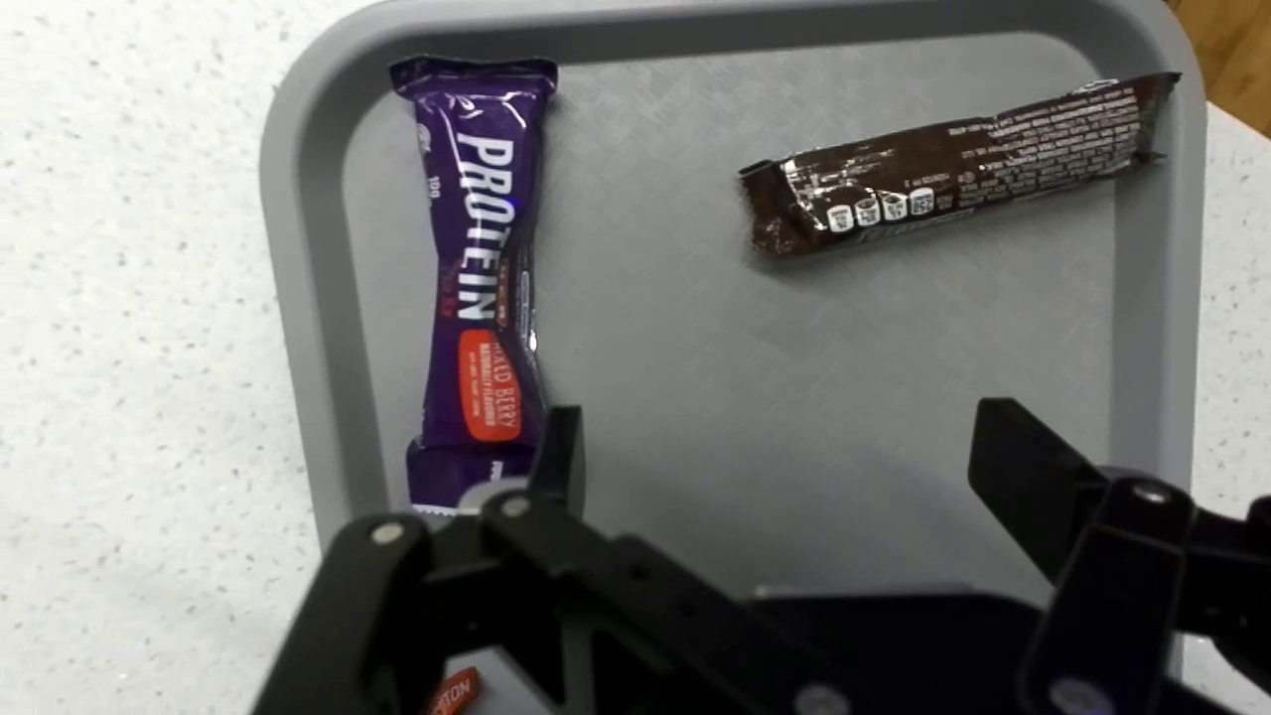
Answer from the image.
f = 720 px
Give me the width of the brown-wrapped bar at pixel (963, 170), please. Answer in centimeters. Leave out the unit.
2.8

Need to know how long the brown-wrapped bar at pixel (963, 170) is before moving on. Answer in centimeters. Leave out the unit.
12.9

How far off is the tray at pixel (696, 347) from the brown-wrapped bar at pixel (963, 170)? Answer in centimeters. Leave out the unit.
10.2

